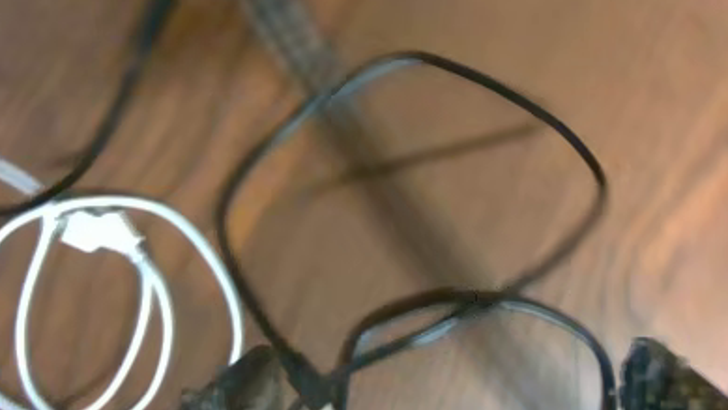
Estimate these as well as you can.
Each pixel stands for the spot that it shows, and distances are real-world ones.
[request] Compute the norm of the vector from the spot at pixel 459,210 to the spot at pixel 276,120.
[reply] 95 mm
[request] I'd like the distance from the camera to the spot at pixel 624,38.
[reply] 276 mm
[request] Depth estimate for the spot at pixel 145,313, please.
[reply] 286 mm
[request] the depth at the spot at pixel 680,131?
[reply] 271 mm
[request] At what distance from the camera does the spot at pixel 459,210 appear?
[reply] 278 mm
